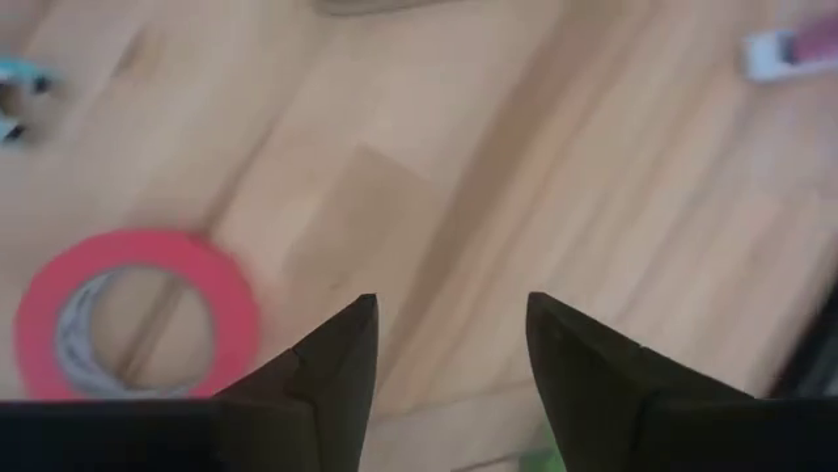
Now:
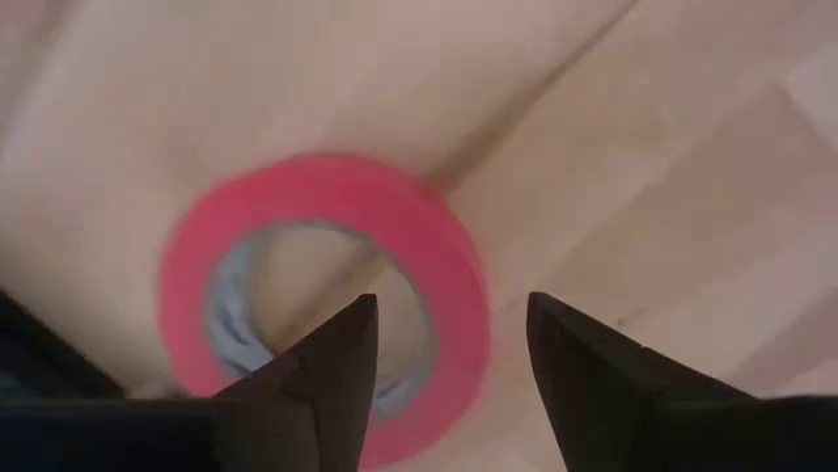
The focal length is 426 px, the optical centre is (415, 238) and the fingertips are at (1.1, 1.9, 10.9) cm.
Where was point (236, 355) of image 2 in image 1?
[83, 380]
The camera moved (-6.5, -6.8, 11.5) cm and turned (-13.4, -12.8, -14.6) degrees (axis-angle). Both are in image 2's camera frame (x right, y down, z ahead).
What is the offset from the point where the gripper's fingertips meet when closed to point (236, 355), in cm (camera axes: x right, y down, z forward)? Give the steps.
Match in image 1: (83, 380)
Lens distortion: small
Without the rotation = (83, 380) rotated by (13.4, 12.8, 14.6) degrees = (212, 202)
Shift in y = 202 - 355 = -153 px
Pixels from centre = 202 - 238 = -36 px
Depth = (focal length · move down - pixels from centre · move ahead) / shift = (426 · (-6.8) - (-36) · 11.5) / (-153) = (-2896.8 - (-414)) / (-153) = -2482.8 / (-153) = 16.2 cm
Right of the camera = (x - centre x) · depth / focal length = (236 - 415) · 16.2 / 426 = -6.8 cm
Down from the camera = (y - centre y) · depth / focal length = (355 - 238) · 16.2 / 426 = 4.4 cm
Offset = (right, down, depth) - fingertips = (-6.8, 4.4, 16.2) - (1.1, 1.9, 10.9) = (-7.9, 2.5, 5.3) cm
Between the fingers? no
